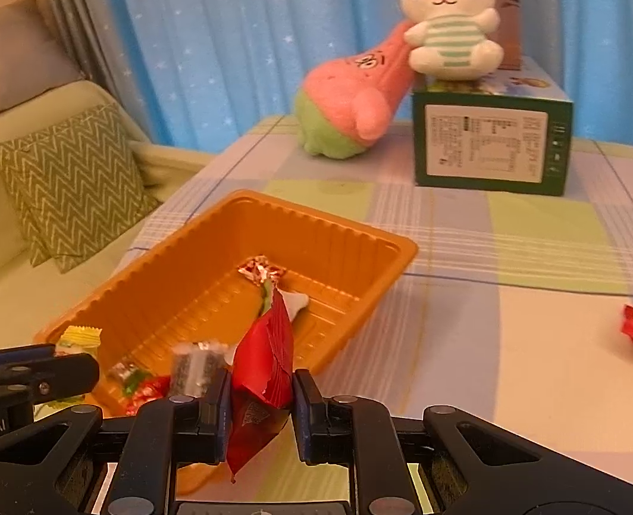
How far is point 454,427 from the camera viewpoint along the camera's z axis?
0.083 m

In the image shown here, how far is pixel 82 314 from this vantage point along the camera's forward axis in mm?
346

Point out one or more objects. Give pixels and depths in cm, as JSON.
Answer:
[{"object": "orange tray", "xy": [345, 230], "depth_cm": 40.0}, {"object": "red snack packet", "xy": [262, 368], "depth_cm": 12.5}]

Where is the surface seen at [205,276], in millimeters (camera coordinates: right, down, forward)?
(-113, 19, 443)

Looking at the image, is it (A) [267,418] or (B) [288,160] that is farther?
(B) [288,160]

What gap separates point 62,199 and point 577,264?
3.858 feet

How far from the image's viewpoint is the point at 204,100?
1.268m

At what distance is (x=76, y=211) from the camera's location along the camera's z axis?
1.097 m

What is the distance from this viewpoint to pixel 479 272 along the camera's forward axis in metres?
0.427

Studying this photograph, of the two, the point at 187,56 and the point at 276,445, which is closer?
the point at 276,445

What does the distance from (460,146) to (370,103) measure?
0.442 ft

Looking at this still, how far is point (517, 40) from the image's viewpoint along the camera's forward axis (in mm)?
538

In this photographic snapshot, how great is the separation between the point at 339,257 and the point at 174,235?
161 millimetres

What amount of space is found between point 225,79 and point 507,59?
0.852 metres

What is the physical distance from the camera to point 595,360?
32.1cm

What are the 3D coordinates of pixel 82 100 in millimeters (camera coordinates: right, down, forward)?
(-728, -511, 1208)

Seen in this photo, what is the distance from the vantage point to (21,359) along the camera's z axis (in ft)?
0.580

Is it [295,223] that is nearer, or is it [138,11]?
[295,223]
